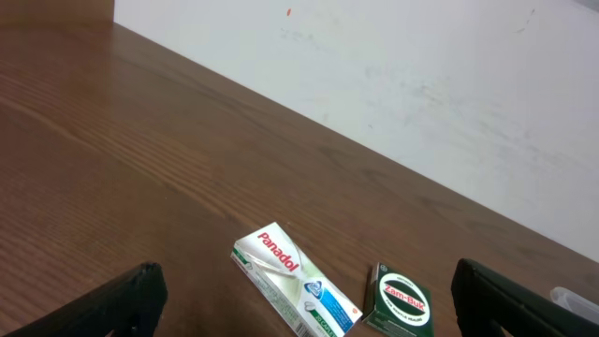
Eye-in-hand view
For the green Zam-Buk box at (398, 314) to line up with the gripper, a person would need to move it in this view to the left.
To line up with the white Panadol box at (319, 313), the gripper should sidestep right.
